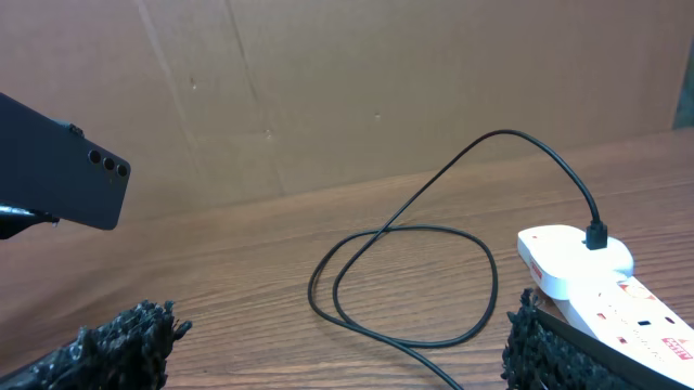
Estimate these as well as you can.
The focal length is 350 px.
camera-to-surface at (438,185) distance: 57.0 cm
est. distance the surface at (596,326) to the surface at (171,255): 53.7 cm
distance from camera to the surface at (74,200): 31.4 cm
